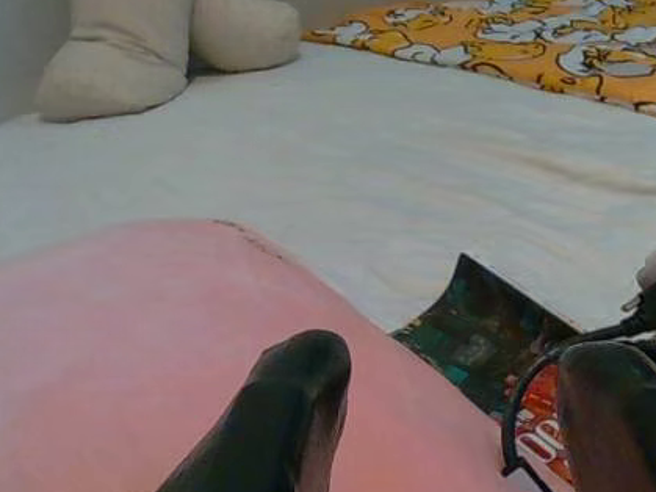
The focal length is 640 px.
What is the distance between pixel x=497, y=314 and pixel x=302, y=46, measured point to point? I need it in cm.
about 97.2 cm

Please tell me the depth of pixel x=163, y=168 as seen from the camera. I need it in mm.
about 852 mm

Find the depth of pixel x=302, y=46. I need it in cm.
about 131.6 cm

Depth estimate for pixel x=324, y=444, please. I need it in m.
about 0.086 m

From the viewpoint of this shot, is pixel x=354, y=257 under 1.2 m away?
yep

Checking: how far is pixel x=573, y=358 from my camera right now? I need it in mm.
about 95 mm

